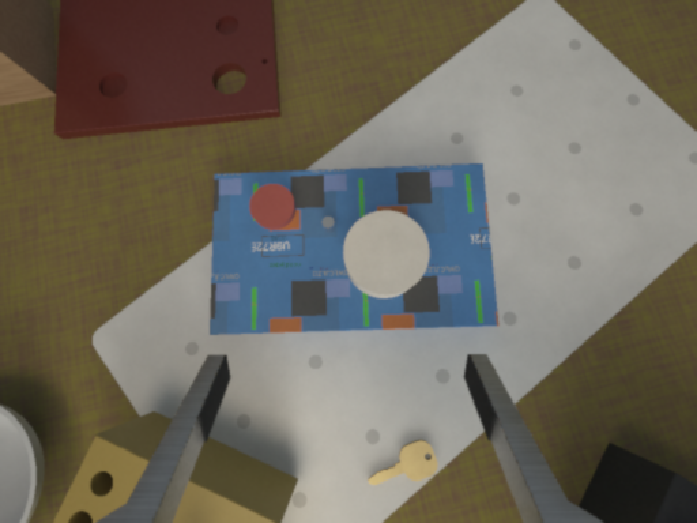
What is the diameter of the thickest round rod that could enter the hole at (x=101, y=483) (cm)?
1 centimeter.
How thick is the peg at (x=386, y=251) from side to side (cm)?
5 centimeters.
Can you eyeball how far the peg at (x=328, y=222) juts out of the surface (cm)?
1 centimeter.
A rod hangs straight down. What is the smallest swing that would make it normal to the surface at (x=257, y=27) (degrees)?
0°.
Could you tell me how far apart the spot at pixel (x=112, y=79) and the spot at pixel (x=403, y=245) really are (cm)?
24 centimeters.
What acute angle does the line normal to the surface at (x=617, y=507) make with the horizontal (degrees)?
0°.
